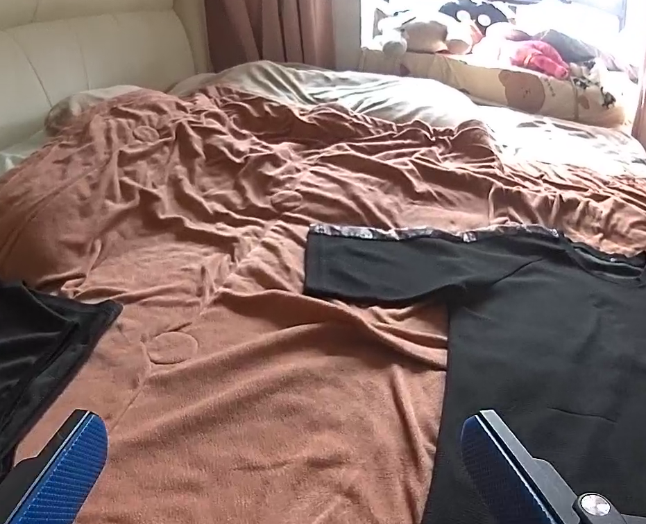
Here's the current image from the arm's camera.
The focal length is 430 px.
(1) What's the distance from my viewpoint to the point at x=199, y=5? Roughly is fine.
Solution: 1372 millimeters
(2) Give me the depth of the point at x=123, y=64. Roughly is fine.
Solution: 1082 millimeters
(3) The point at x=601, y=32 — depth? Roughly is fine.
Solution: 1616 millimeters
(4) I'd like the distance from the camera to the point at x=542, y=283. Roughly is fine.
Solution: 543 millimeters
